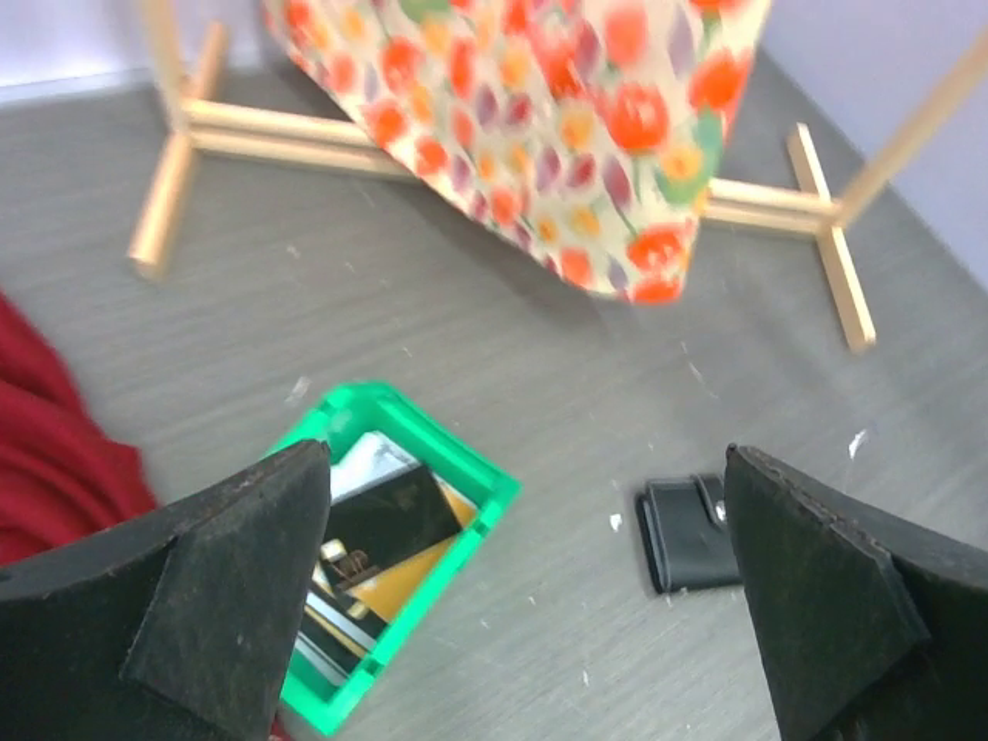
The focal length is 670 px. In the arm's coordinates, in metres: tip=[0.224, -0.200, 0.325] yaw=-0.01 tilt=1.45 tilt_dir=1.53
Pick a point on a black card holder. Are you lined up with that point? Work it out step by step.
Black card holder: at (680, 502)
Where the gripper would land if lowered straight down: (410, 673)
Gap right in the picture ≈ 0.176 m
Gap up in the picture ≈ 0.116 m
Picture right, in the arm's axes = (cos(yaw), sin(yaw)) = (cos(-0.01), sin(-0.01)) = (1.000, -0.010)
Picture up, in the arm's axes = (-sin(yaw), cos(yaw)) = (0.010, 1.000)
Move = gap right × picture right + gap up × picture up = 0.176 × (1.000, -0.010) + 0.116 × (0.010, 1.000) = (0.177, 0.114) m
Target = tip + move = (0.224, -0.200) + (0.177, 0.114) = (0.401, -0.086) m
Distance to move = √(0.177² + 0.114²) = 0.211 m
Lined up (within 0.02 m)? 0.211 ≥ 0.02, so no
